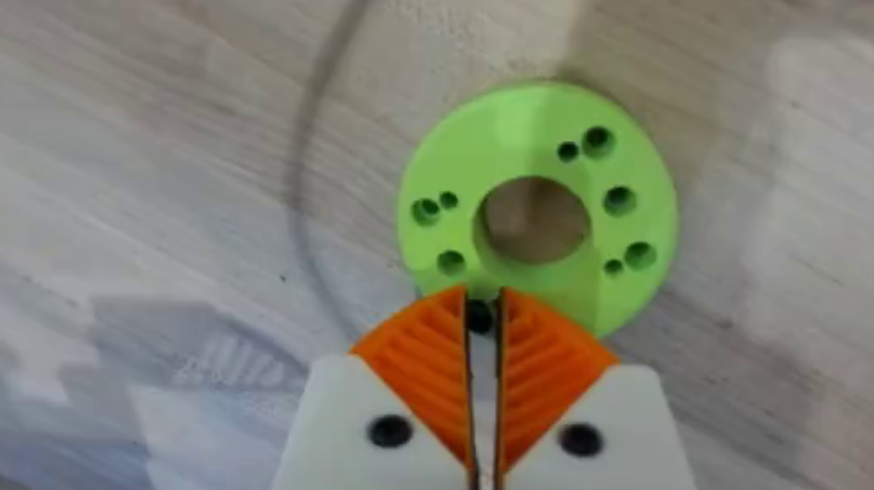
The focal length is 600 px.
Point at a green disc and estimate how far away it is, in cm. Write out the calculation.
Position in the image: (545, 130)
Opposite edges: (408, 168), (675, 231)
Apparent size = √((675 − 408)² + (231 − 168)²) = 274 px
Physical size ≈ 9.2 cm
Depth = focal length × physical size ÷ apparent size = 600 × 9.2 ÷ 274 = 20.1 cm
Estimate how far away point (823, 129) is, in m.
0.184
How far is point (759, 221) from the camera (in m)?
0.199
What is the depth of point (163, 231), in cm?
23.7
